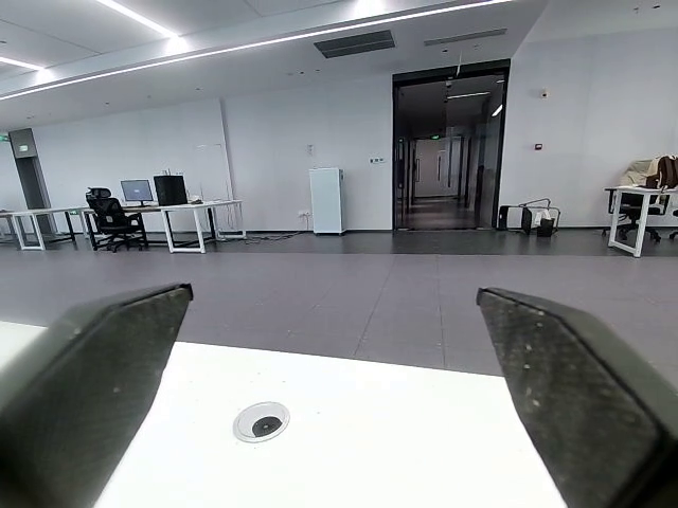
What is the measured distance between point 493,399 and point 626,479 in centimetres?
33.8

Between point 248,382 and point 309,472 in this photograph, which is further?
point 248,382

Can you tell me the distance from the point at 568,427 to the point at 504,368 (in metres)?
0.02

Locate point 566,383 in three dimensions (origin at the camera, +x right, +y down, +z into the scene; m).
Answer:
(0.044, 0.021, 0.062)

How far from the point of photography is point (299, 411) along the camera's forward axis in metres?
0.34

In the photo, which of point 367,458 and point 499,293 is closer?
point 499,293

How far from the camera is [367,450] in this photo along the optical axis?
0.29 meters

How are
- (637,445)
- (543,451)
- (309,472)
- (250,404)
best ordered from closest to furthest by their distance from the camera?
(637,445), (543,451), (309,472), (250,404)

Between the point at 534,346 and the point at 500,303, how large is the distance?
1.5 cm

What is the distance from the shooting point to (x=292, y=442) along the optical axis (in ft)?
0.98

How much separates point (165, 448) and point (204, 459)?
0.146ft

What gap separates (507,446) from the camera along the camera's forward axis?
0.29 metres

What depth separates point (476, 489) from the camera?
0.25 metres

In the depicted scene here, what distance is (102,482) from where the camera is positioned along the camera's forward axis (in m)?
0.06

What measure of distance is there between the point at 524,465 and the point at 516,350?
263mm

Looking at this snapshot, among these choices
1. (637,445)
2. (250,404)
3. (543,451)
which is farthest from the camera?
(250,404)

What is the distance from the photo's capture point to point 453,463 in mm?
272

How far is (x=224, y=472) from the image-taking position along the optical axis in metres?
0.27

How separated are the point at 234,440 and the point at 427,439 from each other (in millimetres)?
181

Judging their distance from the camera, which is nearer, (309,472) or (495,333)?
(495,333)

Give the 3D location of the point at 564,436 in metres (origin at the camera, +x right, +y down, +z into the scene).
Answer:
(0.044, 0.032, 0.062)

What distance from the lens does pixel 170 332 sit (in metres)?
0.08

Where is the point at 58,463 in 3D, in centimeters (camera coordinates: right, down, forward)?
(-4.6, 3.2, 5.2)
